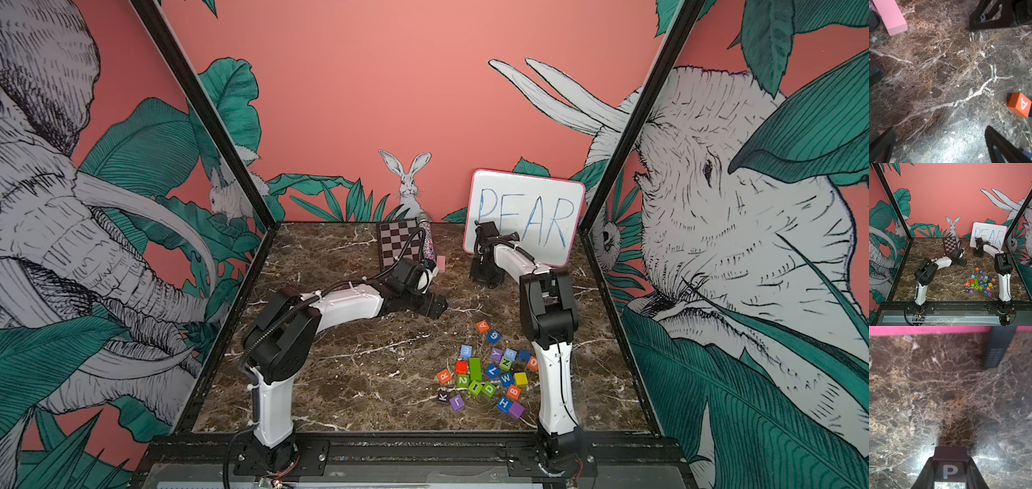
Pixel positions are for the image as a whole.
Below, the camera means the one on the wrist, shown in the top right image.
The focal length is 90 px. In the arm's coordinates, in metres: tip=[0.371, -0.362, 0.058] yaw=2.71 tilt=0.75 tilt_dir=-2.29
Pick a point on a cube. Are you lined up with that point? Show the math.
Cube: pixel (1019, 104)
Going straight down, the gripper lands at: (933, 123)
Error right in the image ≈ 0.145 m
Error up in the image ≈ 0.023 m
Image right, in the arm's axes = (cos(yaw), sin(yaw)) = (cos(2.71), sin(2.71)) = (-0.908, 0.418)
Image up, in the arm's axes = (-sin(yaw), cos(yaw)) = (-0.418, -0.908)
Move = error right · image right + error up · image up = 0.145 · (-0.908, 0.418) + 0.023 · (-0.418, -0.908) = (-0.141, 0.040) m
Target = tip + move = (0.371, -0.362) + (-0.141, 0.040) = (0.230, -0.322) m
Length of the move = √((-0.141)² + 0.040²) = 0.147 m
Lined up (within 0.02 m)? 0.147 ≥ 0.02, so no
